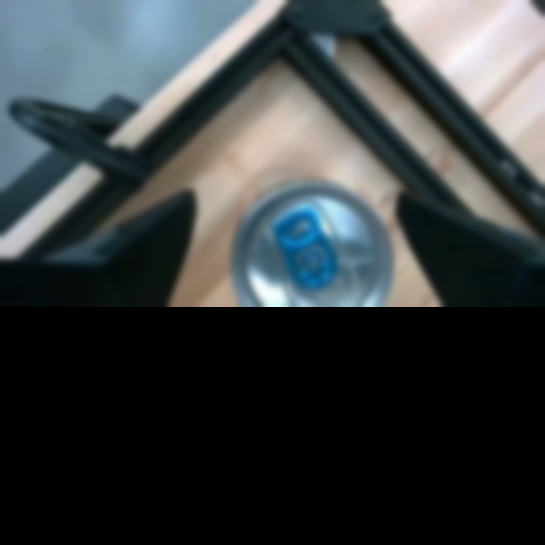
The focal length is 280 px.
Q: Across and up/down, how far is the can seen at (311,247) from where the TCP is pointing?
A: The move is 0.0 cm right and 0.5 cm down.
